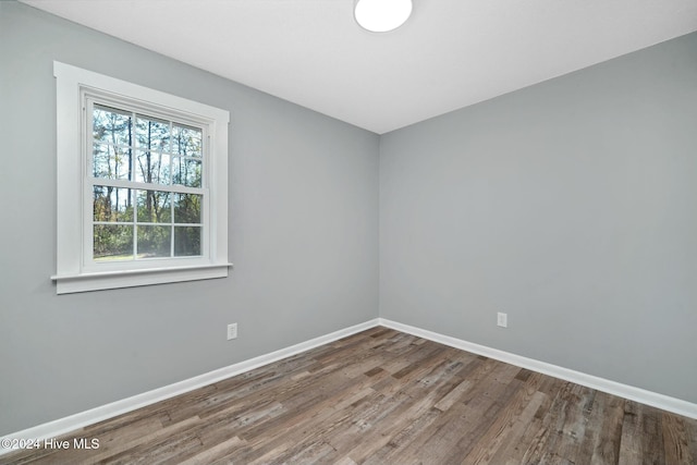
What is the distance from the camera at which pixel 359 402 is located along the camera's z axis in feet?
6.67

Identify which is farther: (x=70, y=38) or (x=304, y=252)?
(x=304, y=252)

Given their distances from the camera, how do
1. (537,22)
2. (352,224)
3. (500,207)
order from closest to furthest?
(537,22)
(500,207)
(352,224)

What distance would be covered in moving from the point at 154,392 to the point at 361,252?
2330 mm

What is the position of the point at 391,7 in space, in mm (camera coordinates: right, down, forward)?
(240, -1260, 1596)

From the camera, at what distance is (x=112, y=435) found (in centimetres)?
169

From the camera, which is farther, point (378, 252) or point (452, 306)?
point (378, 252)

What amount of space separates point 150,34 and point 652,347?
13.3 feet

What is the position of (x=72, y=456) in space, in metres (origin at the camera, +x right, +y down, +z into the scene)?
(-1.47, 1.20, 1.52)

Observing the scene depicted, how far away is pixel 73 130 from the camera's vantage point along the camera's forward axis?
175 centimetres

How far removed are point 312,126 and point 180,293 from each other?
1.98 meters

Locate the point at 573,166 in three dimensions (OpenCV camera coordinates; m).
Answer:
(1.83, -0.54, 2.33)

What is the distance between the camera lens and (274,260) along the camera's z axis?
2713 millimetres

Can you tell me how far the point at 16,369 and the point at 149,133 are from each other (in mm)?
1635

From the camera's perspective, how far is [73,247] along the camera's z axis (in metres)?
1.75

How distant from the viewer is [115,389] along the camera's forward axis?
1882 millimetres

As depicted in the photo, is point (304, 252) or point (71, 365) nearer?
point (71, 365)

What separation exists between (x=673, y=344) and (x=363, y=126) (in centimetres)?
328

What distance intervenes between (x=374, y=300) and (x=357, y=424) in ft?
6.36

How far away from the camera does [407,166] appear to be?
346cm

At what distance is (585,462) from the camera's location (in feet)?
4.97

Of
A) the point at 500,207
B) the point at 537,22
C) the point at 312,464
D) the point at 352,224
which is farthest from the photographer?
the point at 352,224

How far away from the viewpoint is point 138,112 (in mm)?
2037
